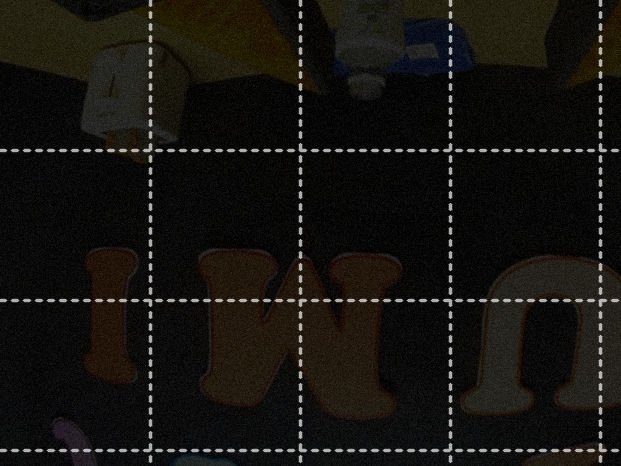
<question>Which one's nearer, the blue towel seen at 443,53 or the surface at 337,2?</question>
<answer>the surface at 337,2</answer>
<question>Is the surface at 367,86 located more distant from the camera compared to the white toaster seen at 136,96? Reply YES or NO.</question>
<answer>NO</answer>
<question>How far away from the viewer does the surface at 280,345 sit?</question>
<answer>70.3 cm</answer>
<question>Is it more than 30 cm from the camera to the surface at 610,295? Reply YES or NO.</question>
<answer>YES</answer>
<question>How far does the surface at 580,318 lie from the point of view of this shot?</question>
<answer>58.2 cm</answer>
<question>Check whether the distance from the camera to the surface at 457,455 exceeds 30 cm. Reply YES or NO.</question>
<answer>YES</answer>
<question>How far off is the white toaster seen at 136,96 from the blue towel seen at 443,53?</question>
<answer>48.4 cm</answer>
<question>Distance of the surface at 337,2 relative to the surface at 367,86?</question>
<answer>24.0 cm</answer>
